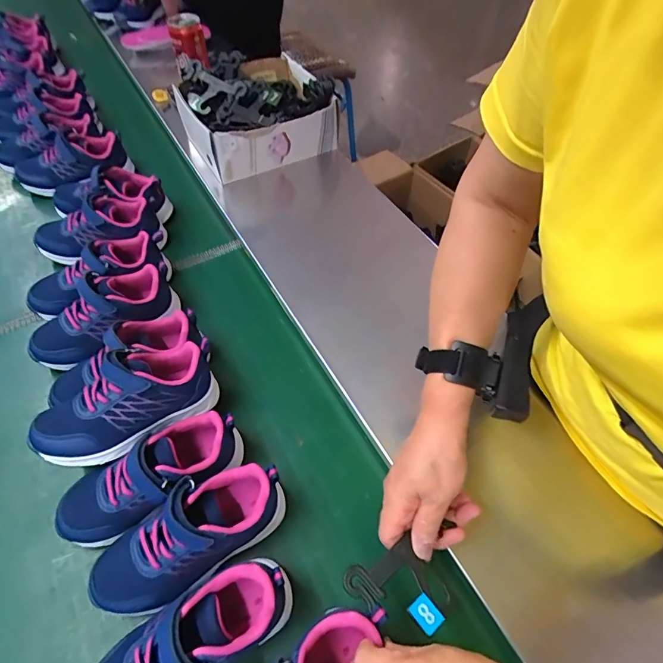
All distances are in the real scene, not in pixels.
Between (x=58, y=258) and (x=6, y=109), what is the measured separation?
1.461ft

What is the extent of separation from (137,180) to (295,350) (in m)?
0.385

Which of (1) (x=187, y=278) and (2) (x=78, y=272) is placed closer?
(2) (x=78, y=272)

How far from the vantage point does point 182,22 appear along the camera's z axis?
72.7 cm

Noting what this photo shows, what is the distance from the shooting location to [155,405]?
0.408 metres

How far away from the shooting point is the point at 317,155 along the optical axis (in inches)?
29.16

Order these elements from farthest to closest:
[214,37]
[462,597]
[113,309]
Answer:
[214,37], [113,309], [462,597]

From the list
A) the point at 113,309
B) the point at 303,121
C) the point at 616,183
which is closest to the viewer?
the point at 616,183

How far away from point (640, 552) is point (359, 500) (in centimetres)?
28.2

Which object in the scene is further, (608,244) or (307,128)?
(307,128)

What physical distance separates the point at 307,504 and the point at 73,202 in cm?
56.2

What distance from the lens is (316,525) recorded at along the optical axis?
1.361 feet

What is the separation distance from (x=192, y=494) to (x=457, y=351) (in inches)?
10.08

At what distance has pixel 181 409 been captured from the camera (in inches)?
16.82

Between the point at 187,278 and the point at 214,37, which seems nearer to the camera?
the point at 187,278

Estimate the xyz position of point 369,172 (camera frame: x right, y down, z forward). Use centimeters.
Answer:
(13.6, -56.4, 150.1)

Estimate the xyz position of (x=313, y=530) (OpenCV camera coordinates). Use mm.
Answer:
(-18, 194, 412)

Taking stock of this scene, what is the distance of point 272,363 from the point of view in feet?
1.677

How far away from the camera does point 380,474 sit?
44.5 cm

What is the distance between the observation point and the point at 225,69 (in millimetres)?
721

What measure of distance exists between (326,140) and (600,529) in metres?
0.671

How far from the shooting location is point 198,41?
0.751m

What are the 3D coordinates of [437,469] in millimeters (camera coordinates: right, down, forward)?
(85, 111, 340)
